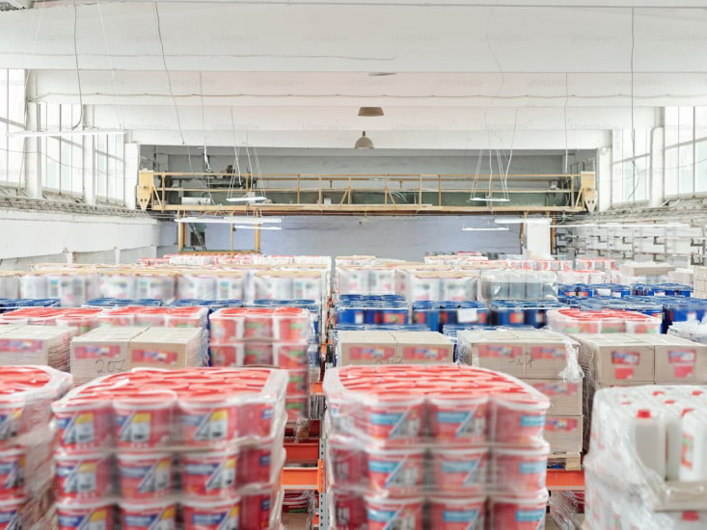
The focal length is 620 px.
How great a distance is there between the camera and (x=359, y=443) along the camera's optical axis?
299cm

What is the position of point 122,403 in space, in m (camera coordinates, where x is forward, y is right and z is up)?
(2.83, -1.05, -0.63)

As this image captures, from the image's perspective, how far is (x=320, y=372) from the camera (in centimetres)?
766

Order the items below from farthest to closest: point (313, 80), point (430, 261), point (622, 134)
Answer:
point (622, 134), point (430, 261), point (313, 80)

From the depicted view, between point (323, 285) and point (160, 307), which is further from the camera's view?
point (323, 285)

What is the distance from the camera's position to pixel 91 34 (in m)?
10.3

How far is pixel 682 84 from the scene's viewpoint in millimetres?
14202

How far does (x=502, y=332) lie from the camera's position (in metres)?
5.21

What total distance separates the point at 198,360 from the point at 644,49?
9.52 metres

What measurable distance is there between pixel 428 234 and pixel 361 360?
23.0 metres

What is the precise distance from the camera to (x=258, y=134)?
21.4 m

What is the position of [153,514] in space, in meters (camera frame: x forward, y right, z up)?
(2.77, -0.88, -1.11)

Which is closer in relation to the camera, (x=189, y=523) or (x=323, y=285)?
(x=189, y=523)

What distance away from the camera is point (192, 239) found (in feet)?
87.5

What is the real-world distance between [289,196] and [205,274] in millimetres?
14583

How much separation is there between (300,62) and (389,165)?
1742cm

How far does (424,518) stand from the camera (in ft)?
9.55

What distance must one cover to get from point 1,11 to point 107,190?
12413mm

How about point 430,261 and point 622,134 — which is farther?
point 622,134

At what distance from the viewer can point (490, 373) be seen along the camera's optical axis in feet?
12.2

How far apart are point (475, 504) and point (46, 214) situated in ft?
49.6

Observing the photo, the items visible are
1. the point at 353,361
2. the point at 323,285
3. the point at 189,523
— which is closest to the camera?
the point at 189,523

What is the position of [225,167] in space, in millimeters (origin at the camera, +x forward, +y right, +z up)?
(28059, -5772, 4410)
